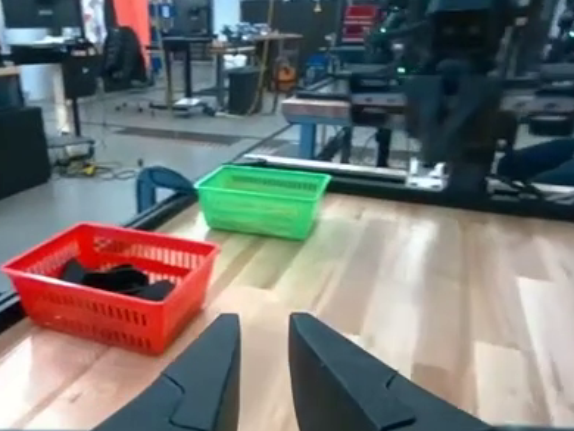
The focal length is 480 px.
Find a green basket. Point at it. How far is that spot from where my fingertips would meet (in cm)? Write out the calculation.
Where the fingertips would meet: at (269, 337), depth ≈ 11.0 cm
Green basket: at (259, 206), depth ≈ 56.2 cm
Forward = object depth - fingertip depth = 56.2 - 11.0 = 45.2 cm
Right of the fingertips ≈ 3.0 cm
Down from the fingertips ≈ -7.5 cm
Straight-line distance = sqrt(forward^2 + right^2 + down^2) = sqrt(45.2^2 + 3.0^2 + (-7.5)^2) = 45.9 cm
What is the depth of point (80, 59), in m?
4.54
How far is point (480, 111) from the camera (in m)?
0.37
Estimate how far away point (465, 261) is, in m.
0.53
